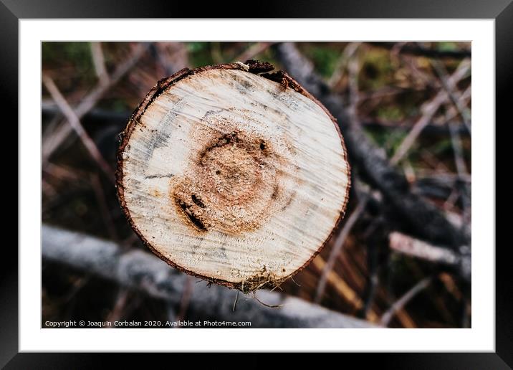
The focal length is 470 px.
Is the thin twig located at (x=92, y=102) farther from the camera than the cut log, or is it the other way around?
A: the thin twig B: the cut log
A
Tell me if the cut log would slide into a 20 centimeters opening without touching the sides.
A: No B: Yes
B
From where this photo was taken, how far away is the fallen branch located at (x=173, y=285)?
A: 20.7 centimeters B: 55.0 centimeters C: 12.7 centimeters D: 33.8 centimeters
D
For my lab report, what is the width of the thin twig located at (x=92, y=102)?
1.0 centimeters
